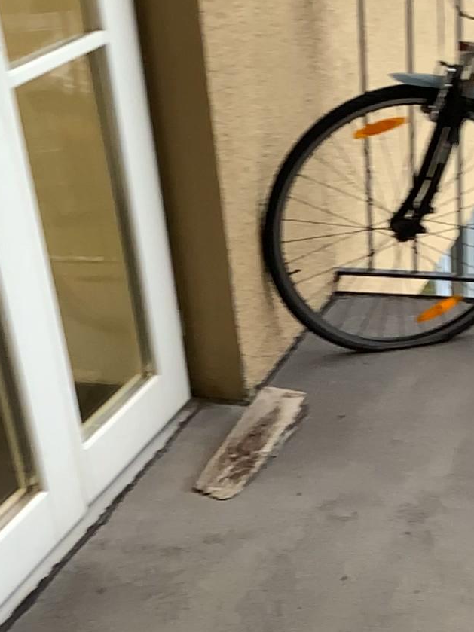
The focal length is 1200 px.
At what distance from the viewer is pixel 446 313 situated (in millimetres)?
3245

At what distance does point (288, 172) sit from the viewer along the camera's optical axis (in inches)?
116

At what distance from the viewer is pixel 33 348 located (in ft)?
7.57

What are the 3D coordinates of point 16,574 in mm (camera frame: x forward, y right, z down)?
(2282, -427, 498)

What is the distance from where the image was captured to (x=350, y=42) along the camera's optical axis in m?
3.29

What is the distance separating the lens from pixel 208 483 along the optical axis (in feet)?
8.66

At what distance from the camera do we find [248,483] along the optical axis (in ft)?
8.64

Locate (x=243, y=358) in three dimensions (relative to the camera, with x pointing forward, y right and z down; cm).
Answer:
(298, 1, 11)

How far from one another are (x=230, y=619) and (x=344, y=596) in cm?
22

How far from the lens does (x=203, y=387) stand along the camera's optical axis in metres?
2.95

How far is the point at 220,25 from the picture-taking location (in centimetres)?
275

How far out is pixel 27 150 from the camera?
9.99ft

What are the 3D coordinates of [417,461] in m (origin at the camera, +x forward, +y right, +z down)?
(2.65, 0.40, 0.32)
